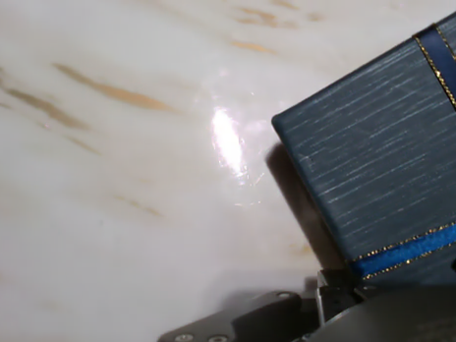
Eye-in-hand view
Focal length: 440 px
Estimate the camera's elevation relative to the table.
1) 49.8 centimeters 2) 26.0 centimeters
2
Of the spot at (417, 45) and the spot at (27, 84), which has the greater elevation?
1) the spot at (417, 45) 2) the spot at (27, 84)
1
